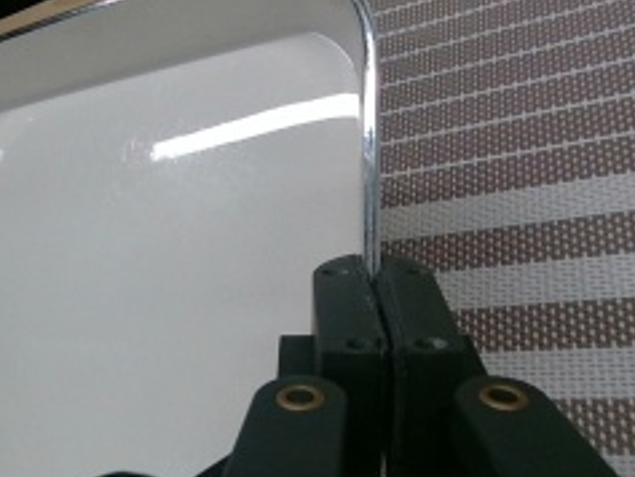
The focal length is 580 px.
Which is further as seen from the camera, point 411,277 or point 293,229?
point 293,229

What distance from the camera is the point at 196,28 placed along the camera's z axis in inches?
6.50

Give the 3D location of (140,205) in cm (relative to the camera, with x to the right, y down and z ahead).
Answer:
(-5.0, -0.9, 16.6)

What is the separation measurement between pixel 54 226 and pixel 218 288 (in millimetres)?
65

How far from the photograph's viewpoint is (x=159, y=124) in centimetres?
17.2

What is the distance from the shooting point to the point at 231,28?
0.164 metres

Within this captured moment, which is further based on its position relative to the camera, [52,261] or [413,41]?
[413,41]

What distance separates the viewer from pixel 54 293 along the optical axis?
0.167 m

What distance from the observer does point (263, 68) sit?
0.164 metres

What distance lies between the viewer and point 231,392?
126 mm

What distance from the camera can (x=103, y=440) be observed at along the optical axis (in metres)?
0.142

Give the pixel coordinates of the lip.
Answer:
[368, 138]

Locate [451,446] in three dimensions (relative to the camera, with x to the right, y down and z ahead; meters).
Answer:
(0.017, 0.026, 0.071)

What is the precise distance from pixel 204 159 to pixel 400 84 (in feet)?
0.238

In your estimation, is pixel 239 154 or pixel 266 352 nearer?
pixel 266 352

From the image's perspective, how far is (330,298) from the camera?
87mm

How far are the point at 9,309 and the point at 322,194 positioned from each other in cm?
10.3

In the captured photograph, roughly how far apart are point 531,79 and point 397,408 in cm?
13.1
